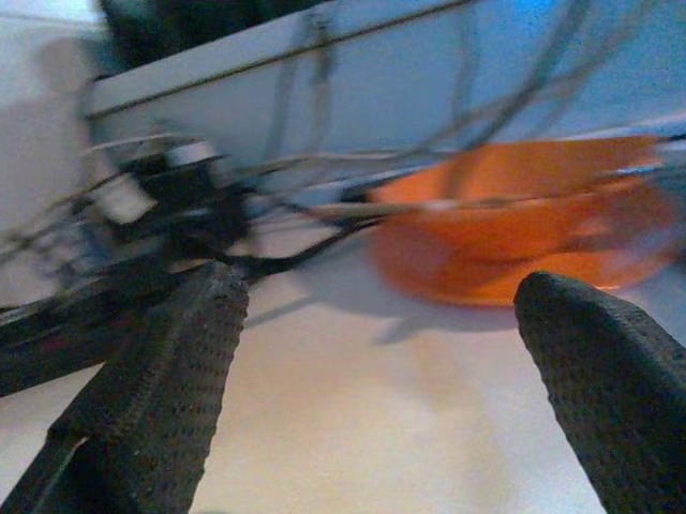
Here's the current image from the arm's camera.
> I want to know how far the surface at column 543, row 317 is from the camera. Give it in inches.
approx. 3.5 inches
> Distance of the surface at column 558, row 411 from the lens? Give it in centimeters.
approx. 8.5 centimeters
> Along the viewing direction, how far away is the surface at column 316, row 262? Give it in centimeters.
approx. 41.9 centimeters
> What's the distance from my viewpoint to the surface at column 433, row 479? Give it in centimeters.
approx. 17.6 centimeters
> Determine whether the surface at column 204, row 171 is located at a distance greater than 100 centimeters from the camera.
no
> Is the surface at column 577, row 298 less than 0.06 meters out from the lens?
no
